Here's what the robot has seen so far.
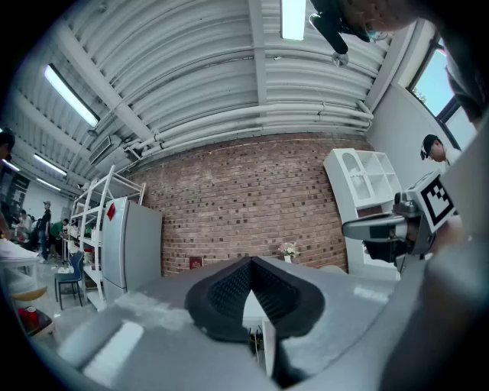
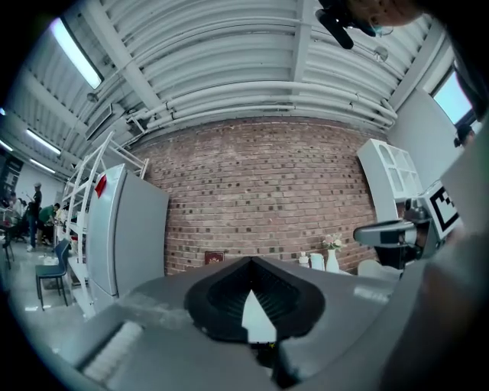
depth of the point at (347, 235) The depth is 2.7 feet.
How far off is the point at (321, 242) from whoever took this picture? Looks like 2.7 feet.
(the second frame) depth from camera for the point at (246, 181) About 3.4 feet.
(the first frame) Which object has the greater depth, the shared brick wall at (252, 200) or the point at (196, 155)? The point at (196, 155) is further.
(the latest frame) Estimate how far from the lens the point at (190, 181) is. It's about 3.6 feet away.
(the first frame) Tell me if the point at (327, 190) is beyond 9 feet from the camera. No
